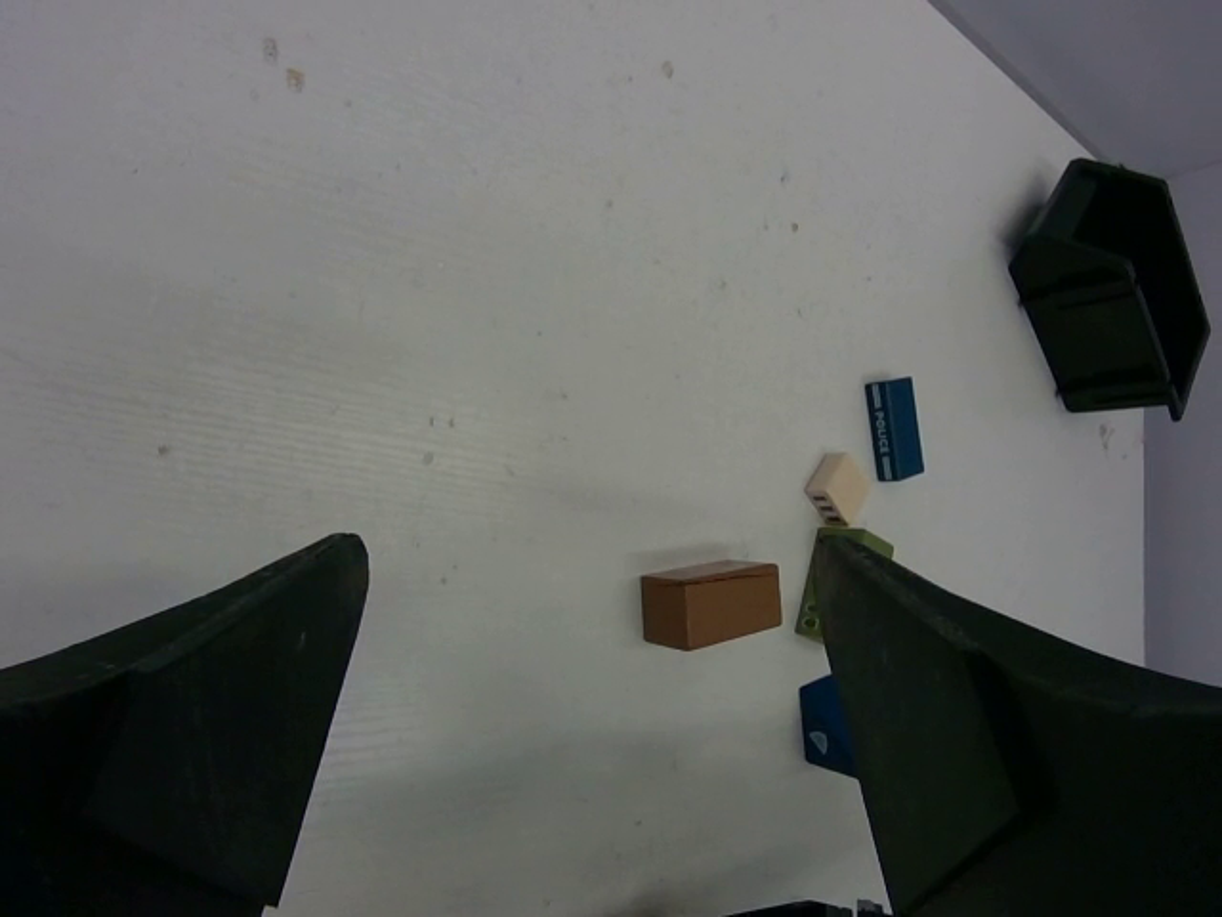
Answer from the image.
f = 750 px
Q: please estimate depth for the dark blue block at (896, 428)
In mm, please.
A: 441 mm
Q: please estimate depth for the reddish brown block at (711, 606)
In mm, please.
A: 320 mm
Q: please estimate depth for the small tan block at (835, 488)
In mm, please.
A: 405 mm
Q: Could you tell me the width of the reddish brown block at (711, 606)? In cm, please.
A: 3.4 cm
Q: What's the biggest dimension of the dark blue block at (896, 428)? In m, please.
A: 0.060 m
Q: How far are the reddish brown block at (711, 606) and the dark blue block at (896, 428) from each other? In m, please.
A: 0.192 m
